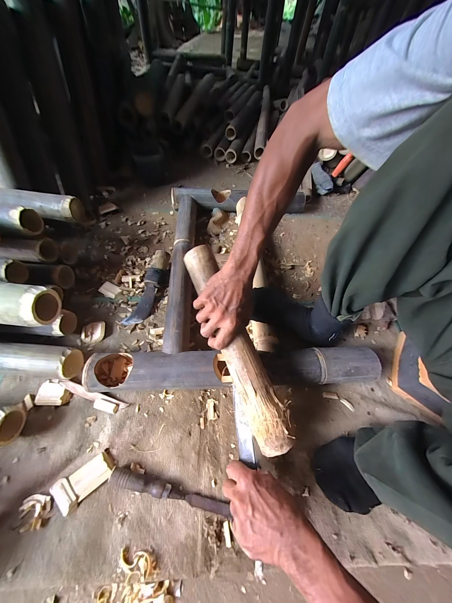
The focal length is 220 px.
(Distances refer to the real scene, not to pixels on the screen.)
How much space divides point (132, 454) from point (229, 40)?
9.659ft

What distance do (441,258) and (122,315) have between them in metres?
0.610

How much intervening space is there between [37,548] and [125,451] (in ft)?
0.528

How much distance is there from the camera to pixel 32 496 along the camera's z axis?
0.368m

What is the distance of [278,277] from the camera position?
681mm

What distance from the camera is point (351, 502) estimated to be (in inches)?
14.99

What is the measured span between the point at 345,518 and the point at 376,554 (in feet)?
0.187

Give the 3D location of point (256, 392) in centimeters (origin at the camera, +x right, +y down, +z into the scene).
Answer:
(5.3, 15.6, 37.0)

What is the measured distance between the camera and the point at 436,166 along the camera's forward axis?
187 millimetres

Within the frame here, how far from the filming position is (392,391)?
1.646ft

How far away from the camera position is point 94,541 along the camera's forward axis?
34.8 centimetres

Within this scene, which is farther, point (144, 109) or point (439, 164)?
point (144, 109)

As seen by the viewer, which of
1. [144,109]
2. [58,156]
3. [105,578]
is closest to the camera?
[105,578]

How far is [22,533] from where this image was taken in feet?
1.118

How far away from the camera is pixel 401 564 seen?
34.9 cm

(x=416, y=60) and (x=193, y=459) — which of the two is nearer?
(x=416, y=60)

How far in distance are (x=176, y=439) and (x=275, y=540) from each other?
0.222 metres

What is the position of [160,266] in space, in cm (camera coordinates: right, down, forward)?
(-18.6, -10.0, 61.6)

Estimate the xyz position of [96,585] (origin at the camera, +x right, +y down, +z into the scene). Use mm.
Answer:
(-195, 429, 327)

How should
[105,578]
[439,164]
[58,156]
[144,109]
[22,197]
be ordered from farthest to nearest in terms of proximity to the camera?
[144,109] → [58,156] → [22,197] → [105,578] → [439,164]

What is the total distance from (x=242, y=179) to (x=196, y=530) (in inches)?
43.86

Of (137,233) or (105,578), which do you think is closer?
(105,578)

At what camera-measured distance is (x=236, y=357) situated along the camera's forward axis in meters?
0.383
